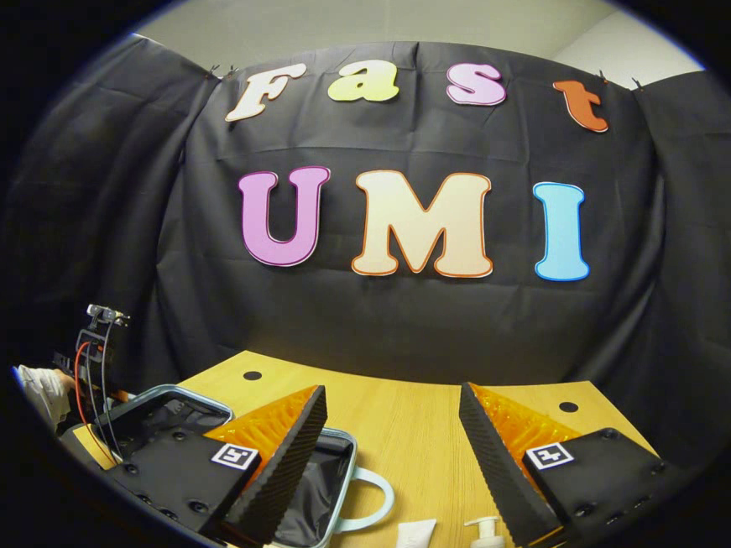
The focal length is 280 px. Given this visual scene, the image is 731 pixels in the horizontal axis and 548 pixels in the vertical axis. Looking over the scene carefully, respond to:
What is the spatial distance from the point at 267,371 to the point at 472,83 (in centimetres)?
125.6

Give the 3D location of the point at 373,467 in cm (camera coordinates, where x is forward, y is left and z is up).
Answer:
(37.8, -0.1, -40.9)

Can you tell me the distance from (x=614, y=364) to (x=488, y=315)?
0.56 metres

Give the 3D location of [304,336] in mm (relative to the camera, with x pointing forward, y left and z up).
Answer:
(799, 193, -219)

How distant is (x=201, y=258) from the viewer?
87.1 cm

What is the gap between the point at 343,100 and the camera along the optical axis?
0.73 meters

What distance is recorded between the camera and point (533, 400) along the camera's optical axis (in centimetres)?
53.7

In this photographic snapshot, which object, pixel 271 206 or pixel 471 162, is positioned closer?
pixel 471 162

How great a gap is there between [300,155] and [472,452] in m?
1.00

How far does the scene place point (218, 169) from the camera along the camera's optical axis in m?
0.83

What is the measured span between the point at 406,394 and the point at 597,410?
1.777 feet

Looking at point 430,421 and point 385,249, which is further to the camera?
point 385,249

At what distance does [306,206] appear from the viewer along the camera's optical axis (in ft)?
2.48

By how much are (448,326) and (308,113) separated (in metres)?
0.89

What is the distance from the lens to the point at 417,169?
2.281 feet

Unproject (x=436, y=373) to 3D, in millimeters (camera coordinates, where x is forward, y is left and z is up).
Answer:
(712, -201, -330)

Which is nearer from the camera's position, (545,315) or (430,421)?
(430,421)

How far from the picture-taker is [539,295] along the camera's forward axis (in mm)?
625

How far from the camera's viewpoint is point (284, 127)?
0.77 metres

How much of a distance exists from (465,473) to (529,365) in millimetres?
445

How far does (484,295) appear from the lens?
26.25 inches
